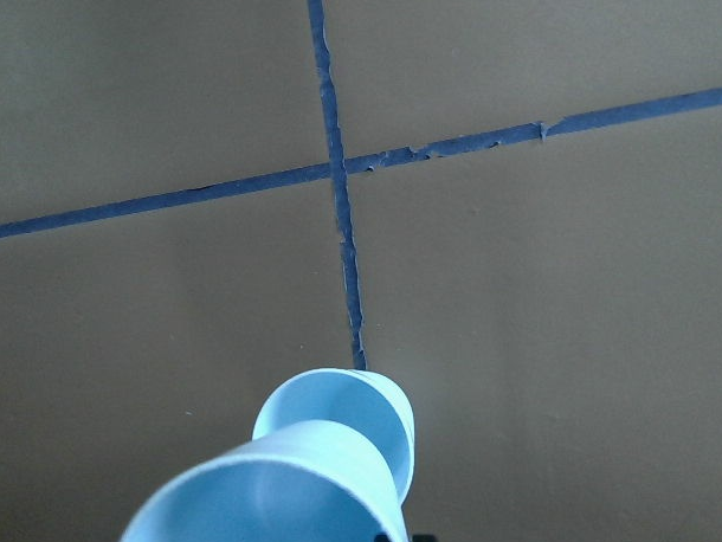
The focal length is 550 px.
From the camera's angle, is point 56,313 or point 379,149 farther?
point 56,313

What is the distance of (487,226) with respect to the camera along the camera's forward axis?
1.069 feet

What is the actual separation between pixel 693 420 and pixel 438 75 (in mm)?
245

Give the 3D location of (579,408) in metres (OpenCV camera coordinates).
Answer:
(0.123, 0.078, 0.308)

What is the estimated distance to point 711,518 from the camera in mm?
290

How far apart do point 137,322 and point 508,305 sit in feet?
0.803

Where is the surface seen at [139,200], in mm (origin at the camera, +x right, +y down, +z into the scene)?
(-154, -49, 379)

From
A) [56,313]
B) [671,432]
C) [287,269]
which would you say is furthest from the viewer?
[56,313]

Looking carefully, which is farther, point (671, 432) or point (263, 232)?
point (263, 232)

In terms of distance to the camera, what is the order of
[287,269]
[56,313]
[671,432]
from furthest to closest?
[56,313] > [287,269] > [671,432]

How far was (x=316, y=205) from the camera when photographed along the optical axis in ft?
1.150

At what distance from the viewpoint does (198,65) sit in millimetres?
376

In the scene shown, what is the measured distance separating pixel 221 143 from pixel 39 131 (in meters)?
0.148

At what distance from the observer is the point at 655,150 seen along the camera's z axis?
30.8 centimetres

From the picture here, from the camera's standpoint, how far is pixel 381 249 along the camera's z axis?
0.339 metres

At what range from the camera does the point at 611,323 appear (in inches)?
12.12

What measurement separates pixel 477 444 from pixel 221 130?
0.259 metres

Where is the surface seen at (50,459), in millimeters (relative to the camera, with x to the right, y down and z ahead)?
(-218, 132, 382)

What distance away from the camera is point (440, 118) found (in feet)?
1.103

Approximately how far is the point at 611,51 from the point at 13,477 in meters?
0.484

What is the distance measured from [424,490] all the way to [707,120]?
26.5 cm

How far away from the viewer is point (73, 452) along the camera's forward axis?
37.8 centimetres

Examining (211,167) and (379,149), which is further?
(211,167)
